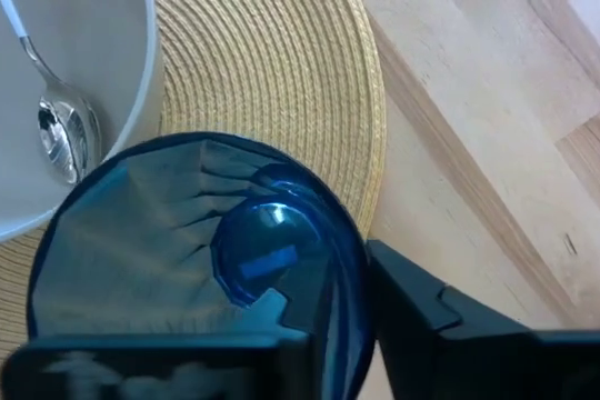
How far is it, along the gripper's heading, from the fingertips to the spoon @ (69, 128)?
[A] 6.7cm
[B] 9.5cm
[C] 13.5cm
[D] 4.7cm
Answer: [B] 9.5cm
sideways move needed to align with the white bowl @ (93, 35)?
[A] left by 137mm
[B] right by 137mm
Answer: [A] left by 137mm
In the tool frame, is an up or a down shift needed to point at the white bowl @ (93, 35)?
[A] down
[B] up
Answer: [B] up
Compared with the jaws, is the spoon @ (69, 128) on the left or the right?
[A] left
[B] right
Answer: [A] left
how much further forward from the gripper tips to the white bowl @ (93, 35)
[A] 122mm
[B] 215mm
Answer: [A] 122mm
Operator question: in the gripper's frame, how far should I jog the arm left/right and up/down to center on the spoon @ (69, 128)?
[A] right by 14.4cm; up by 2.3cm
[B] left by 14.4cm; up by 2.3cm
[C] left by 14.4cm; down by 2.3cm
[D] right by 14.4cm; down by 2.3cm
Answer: [B] left by 14.4cm; up by 2.3cm
